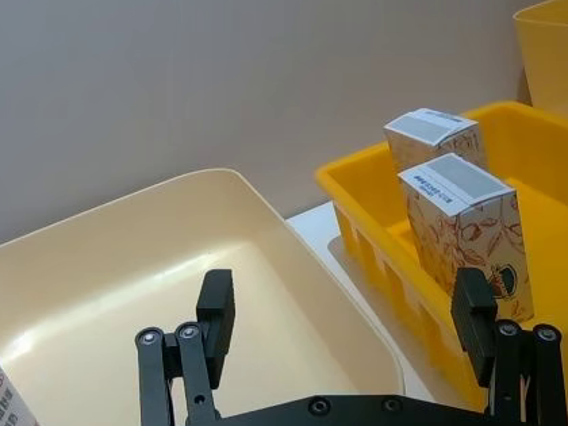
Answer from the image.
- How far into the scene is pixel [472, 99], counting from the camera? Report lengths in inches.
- Somewhere near 21.2 in.
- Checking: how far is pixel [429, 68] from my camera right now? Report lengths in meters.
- Roughly 0.510 m from the viewpoint.
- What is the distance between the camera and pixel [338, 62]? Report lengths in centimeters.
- That's 48.1 cm.
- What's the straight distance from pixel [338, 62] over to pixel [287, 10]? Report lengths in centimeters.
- ~6.7 cm
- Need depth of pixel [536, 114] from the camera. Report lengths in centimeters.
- 39.0 cm.
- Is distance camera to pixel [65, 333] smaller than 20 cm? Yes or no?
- no
